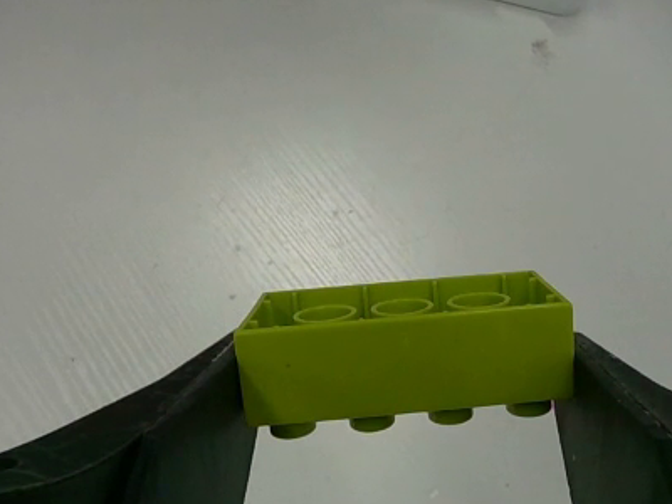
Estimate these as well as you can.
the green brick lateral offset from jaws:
Left 0.006m
